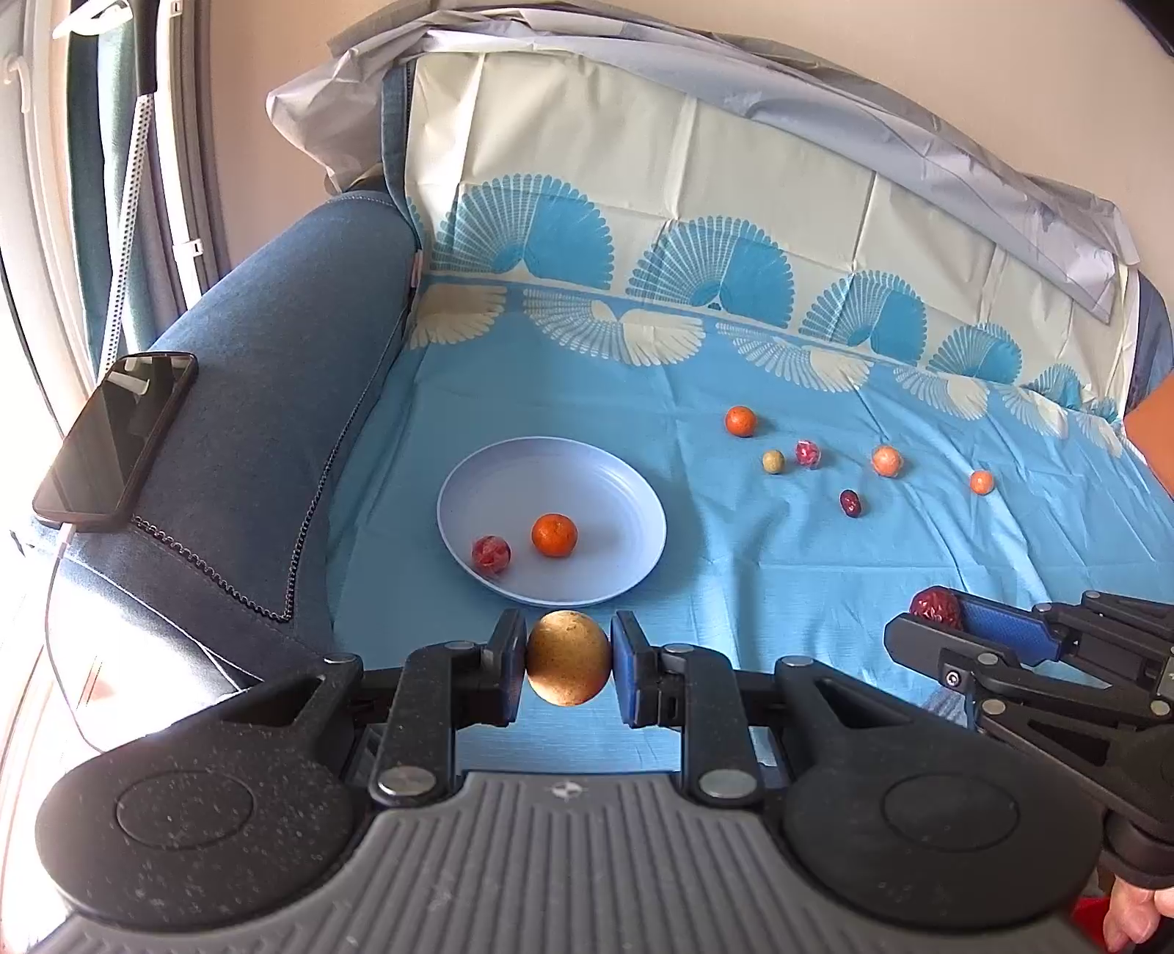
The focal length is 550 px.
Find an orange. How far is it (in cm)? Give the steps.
Pixel: (555, 534)
Opposite edges: (530, 536), (578, 536)
Size in the image = 578 − 530 = 48 px
True size ≈ 4.0 cm
Distance from the camera = focal length × true size / size in the image = 550 × 4.0 / 48 = 45.8 cm
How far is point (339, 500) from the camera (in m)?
0.465
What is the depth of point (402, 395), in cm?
60.0
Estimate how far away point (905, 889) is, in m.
0.036
